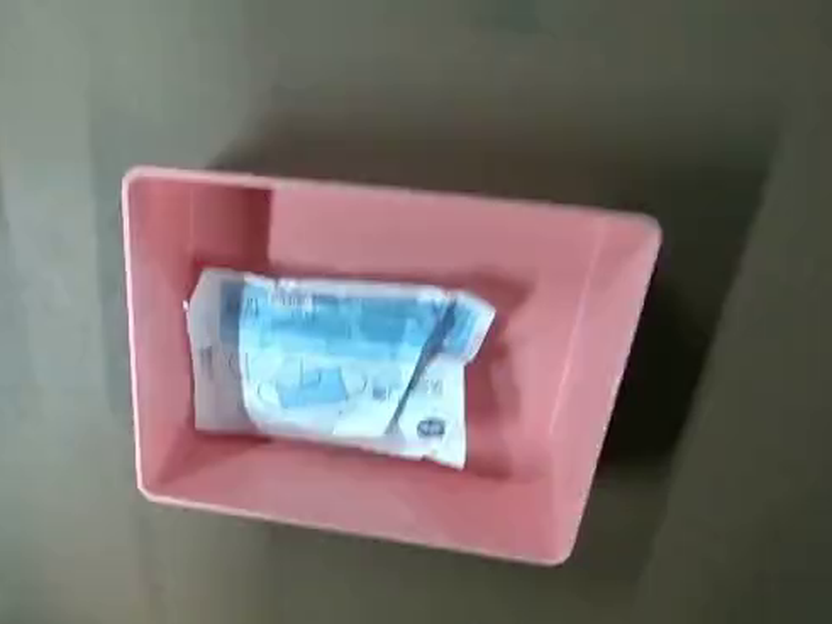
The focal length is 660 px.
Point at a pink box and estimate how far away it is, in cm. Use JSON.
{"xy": [565, 272], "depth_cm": 47.7}
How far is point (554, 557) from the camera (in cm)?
46.3
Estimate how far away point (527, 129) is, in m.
0.445
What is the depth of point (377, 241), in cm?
49.4
